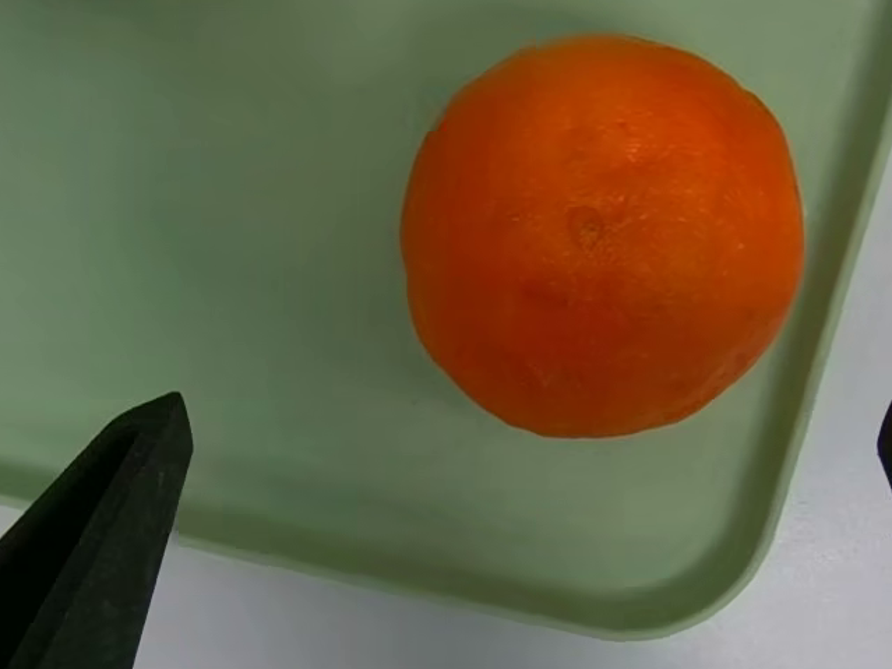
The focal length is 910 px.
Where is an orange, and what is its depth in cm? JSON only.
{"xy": [602, 233], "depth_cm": 13.9}
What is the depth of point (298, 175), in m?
0.209
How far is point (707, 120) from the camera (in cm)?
14.0
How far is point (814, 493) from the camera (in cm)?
21.9
